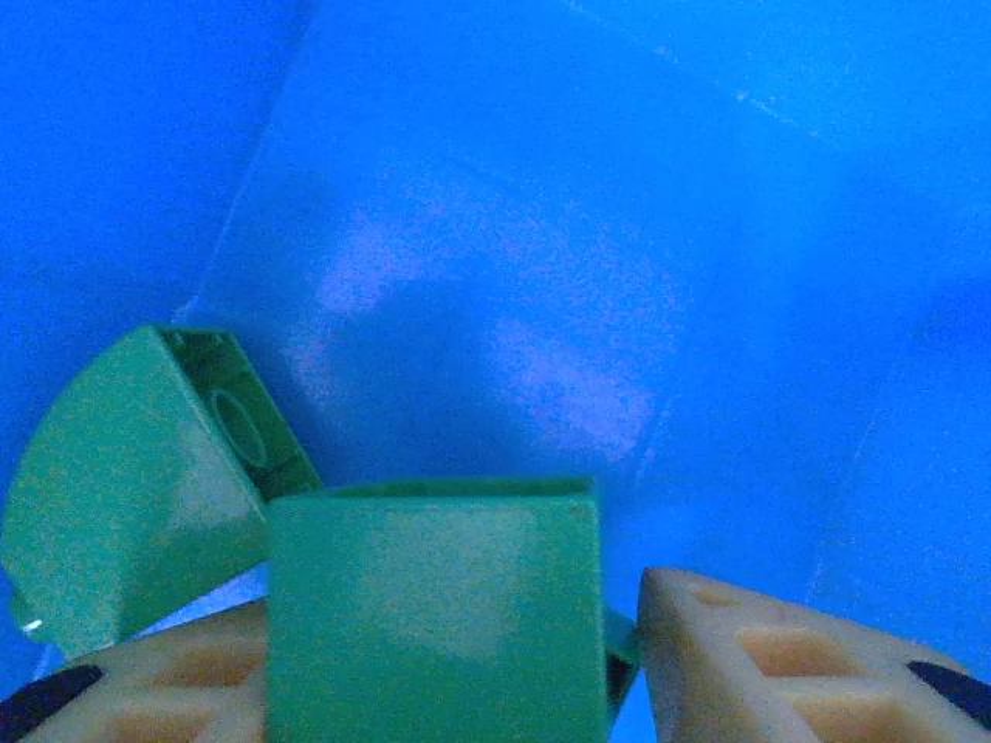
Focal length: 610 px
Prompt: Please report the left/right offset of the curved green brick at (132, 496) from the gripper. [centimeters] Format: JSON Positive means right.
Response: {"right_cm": -5.0}

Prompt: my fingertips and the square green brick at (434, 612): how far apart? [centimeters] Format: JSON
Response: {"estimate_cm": 4.2}

